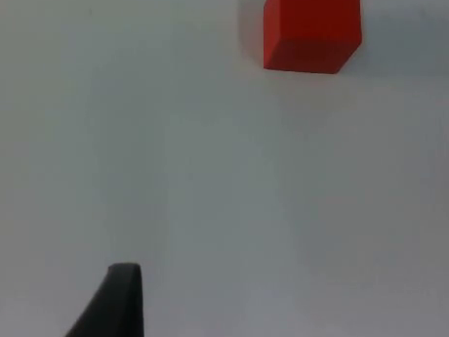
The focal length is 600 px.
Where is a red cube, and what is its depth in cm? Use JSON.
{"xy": [311, 16], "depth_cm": 35.4}
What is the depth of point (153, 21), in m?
0.403
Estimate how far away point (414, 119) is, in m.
0.388
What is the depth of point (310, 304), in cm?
34.9
